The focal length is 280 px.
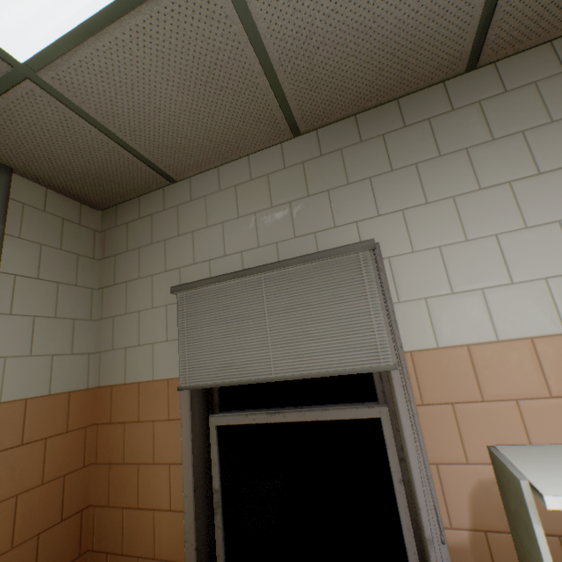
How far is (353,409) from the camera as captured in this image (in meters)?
1.53

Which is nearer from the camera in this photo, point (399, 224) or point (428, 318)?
point (428, 318)

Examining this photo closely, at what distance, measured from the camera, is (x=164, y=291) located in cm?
203

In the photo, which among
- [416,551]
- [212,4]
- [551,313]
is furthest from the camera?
[416,551]

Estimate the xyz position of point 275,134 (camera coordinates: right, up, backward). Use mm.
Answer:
(-37, 948, -1822)

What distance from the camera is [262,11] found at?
1164 mm

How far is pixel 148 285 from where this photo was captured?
82.1 inches

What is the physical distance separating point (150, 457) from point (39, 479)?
2.01ft

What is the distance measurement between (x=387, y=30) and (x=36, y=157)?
211cm

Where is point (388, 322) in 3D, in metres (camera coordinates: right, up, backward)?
(0.53, -0.21, -1.39)

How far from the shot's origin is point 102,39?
119 cm

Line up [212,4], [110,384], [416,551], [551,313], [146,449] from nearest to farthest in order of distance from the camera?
[212,4] → [551,313] → [416,551] → [146,449] → [110,384]

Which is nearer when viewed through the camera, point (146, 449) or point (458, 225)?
point (458, 225)

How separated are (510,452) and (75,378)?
244 cm

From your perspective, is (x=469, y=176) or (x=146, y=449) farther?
(x=146, y=449)

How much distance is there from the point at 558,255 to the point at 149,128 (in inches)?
86.9

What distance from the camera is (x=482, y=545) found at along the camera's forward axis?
3.84ft

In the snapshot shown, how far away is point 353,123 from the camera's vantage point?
1762mm

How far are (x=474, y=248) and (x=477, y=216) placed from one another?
0.17 meters

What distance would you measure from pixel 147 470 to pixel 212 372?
0.79 metres

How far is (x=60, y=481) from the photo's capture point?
1762 mm

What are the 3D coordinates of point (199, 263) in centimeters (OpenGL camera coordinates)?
(-57, 12, -196)

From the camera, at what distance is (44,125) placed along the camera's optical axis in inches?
60.9
